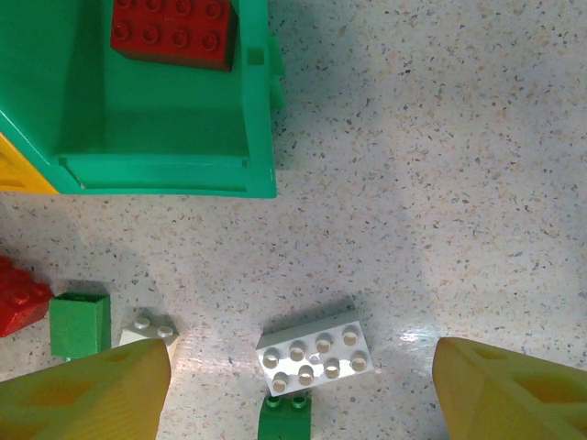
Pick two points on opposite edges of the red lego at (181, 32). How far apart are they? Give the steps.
Real size ≈ 6.4 cm
Edge pixels: (112, 27), (232, 36)
Size in pixels = √((232 - 112)² + (36 - 27)²) = 120 px
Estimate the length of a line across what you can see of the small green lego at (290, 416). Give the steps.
Real size ≈ 3.1 cm
Edge pixels: (260, 416), (310, 416)
Size in pixels = 310 - 260 = 50 px
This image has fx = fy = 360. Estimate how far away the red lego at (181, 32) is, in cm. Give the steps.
Depth = focal length × real size / size in pixels = 360 × 6.4 / 120 = 19.2 cm
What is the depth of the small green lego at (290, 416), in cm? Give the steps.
Depth = focal length × real size / size in pixels = 360 × 3.1 / 50 = 22.3 cm
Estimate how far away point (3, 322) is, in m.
0.208
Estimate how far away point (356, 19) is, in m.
0.204
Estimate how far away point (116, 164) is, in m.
0.180
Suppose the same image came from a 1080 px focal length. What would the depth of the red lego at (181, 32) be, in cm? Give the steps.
Depth = focal length × real size / size in pixels = 1080 × 6.4 / 120 = 57.6 cm
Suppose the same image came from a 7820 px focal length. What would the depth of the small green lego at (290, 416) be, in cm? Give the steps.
Depth = focal length × real size / size in pixels = 7820 × 3.1 / 50 = 484.8 cm
